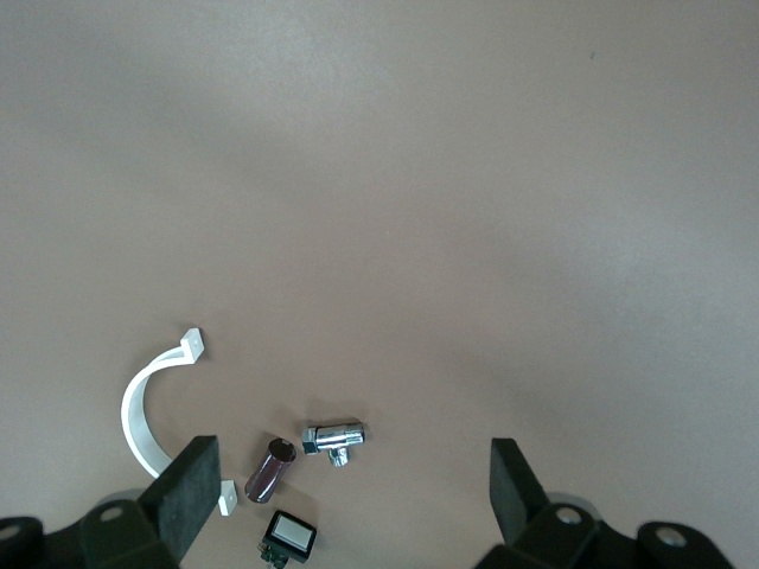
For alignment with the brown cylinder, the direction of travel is left.
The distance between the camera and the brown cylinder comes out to 444 mm.
